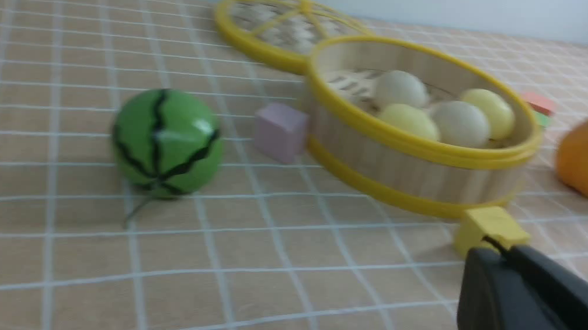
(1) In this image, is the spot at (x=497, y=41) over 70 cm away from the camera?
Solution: yes
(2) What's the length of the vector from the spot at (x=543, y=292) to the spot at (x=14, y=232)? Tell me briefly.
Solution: Around 31.0 cm.
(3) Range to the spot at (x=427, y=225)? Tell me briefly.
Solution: I'd say 42.6 cm.
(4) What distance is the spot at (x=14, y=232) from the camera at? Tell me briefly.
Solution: It's 32.0 cm away.
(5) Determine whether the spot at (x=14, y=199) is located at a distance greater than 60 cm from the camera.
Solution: no
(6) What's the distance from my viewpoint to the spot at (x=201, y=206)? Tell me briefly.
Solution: 37.9 cm or so.
